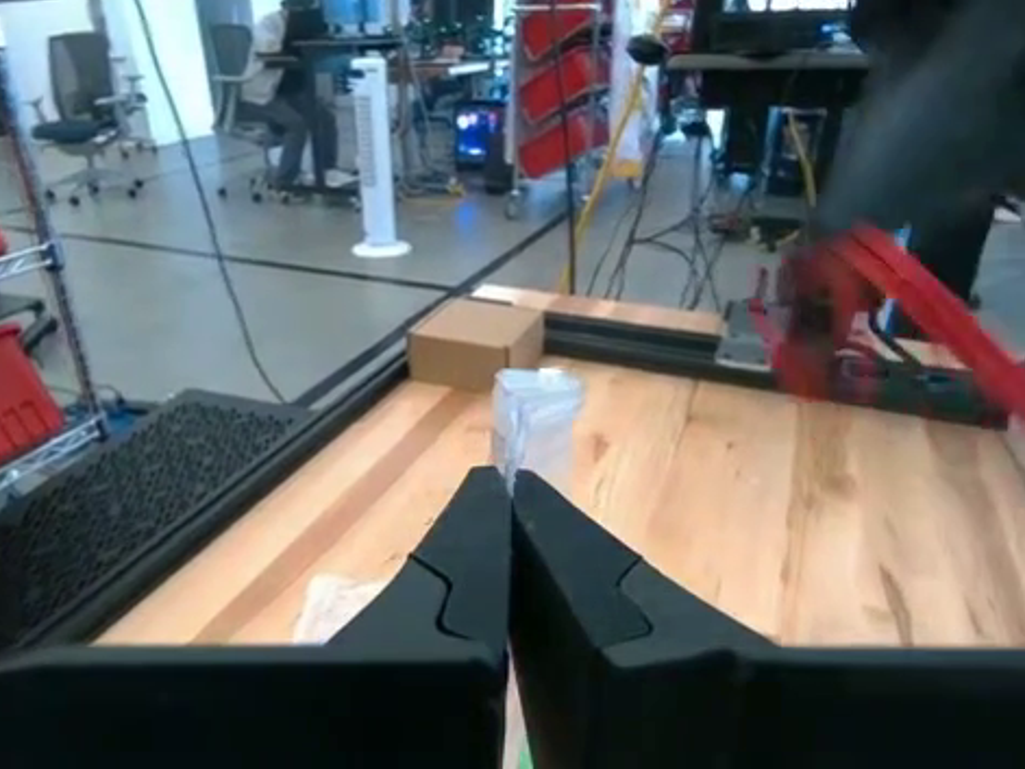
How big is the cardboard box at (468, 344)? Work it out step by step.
True span ≈ 13.7 cm
Edge pixels: (409, 336), (541, 355)
Apparent span = sqrt((541 - 409)^2 + (355 - 336)^2) = 133 px
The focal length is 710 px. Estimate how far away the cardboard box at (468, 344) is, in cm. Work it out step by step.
Depth = focal length * true span / apparent span = 710 * 13.7 / 133 = 73.1 cm
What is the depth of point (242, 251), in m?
3.814
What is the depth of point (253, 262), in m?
3.610
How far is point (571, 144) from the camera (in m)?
3.641
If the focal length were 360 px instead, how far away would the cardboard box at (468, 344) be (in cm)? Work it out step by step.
Depth = focal length * true span / apparent span = 360 * 13.7 / 133 = 37.1 cm
